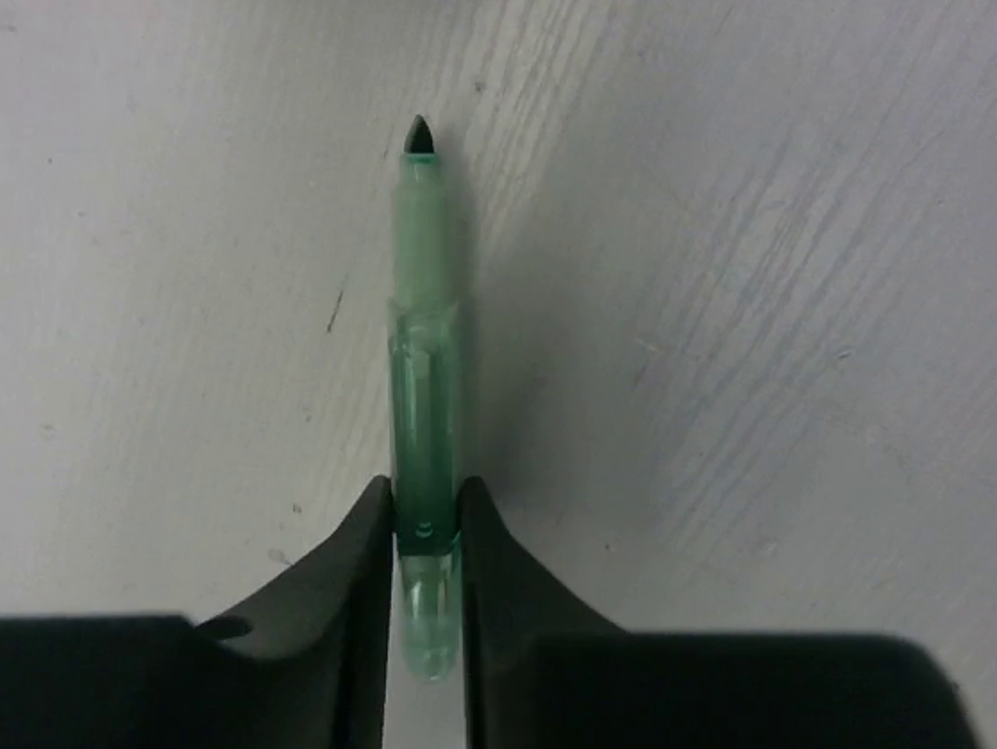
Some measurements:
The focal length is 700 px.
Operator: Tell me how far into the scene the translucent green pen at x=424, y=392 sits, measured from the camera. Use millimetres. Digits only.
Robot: 136
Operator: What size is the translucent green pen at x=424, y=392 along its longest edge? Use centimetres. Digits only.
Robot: 12.0
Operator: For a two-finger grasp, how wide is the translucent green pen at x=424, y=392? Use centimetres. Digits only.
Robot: 1.4
